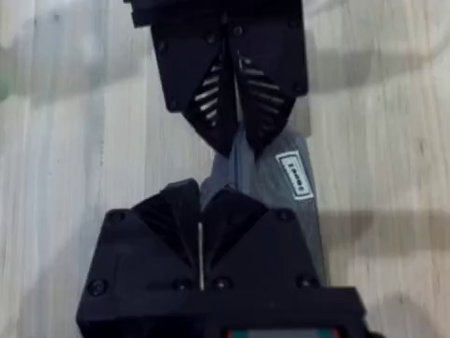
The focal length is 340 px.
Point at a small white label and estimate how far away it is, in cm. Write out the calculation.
Pixel: (289, 159)
Opposite edges: (286, 152), (305, 199)
Apparent size = sqrt((305 - 286)^2 + (199 - 152)^2) = 51 px
Real size ≈ 3.6 cm
Depth = focal length * real size / apparent size = 340 * 3.6 / 51 = 24.0 cm
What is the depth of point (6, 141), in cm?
37.4
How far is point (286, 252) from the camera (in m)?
0.134
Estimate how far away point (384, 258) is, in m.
0.271
